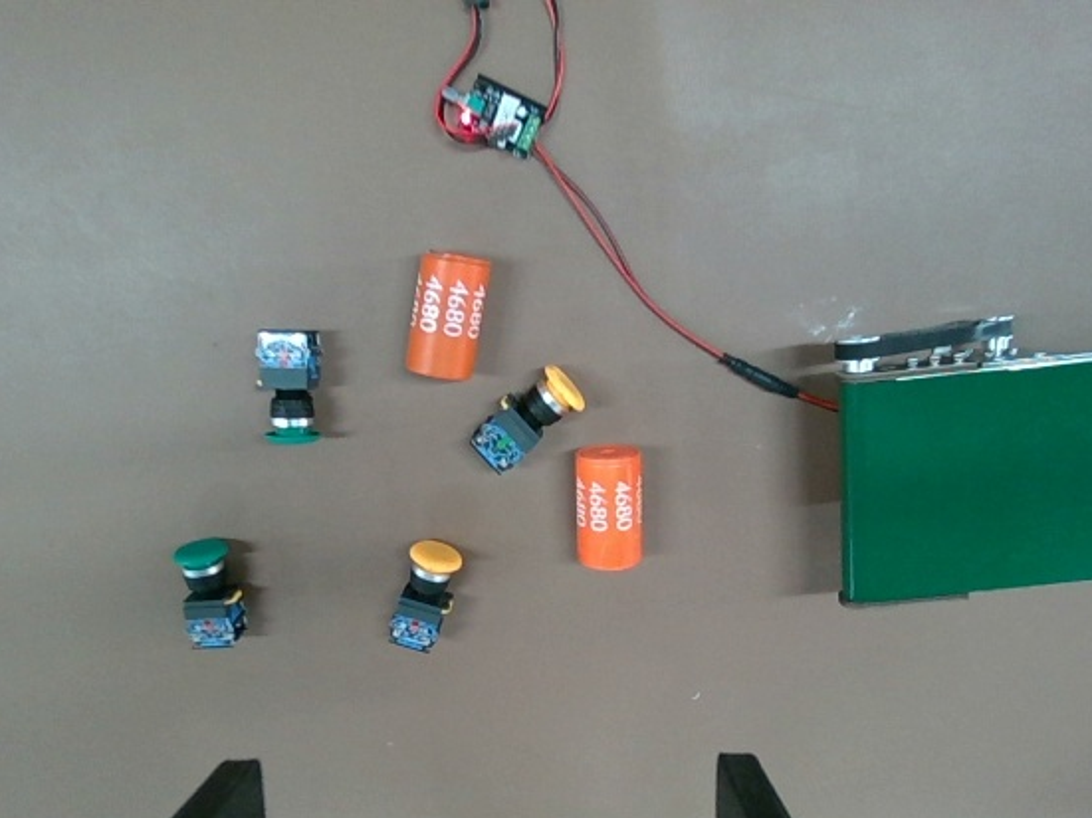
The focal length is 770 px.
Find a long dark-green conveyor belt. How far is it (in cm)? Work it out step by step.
Location: (1001, 476)
Edges: (995, 317), (1013, 588)
Size in pixels = sqrt((1013 - 995)**2 + (588 - 317)**2) = 272 px
Actual size ~ 17.6 cm
Depth = focal length * actual size / size in pixels = 770 * 17.6 / 272 = 49.8 cm
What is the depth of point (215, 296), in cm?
53.4
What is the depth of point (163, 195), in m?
0.515
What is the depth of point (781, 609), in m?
0.589
